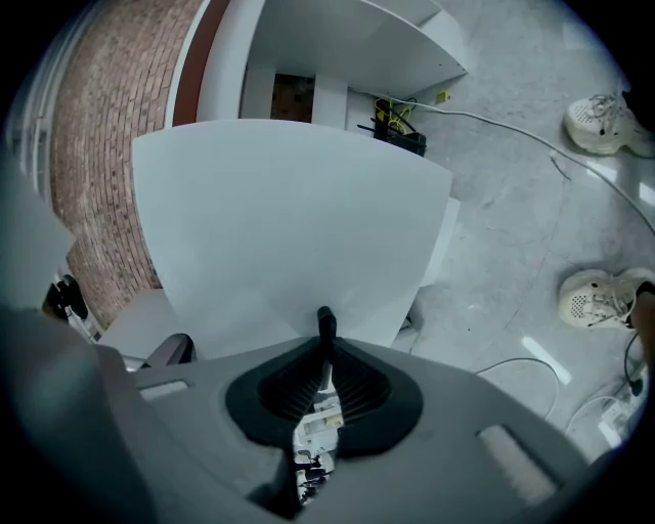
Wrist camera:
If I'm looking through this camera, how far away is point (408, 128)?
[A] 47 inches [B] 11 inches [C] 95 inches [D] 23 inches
D

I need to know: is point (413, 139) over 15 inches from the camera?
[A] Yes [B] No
A

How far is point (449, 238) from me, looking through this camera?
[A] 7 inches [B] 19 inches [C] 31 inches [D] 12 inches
B

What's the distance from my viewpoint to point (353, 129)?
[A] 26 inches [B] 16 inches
A

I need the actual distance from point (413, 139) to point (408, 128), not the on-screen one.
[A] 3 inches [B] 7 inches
B

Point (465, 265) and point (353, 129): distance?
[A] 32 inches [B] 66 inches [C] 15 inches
A

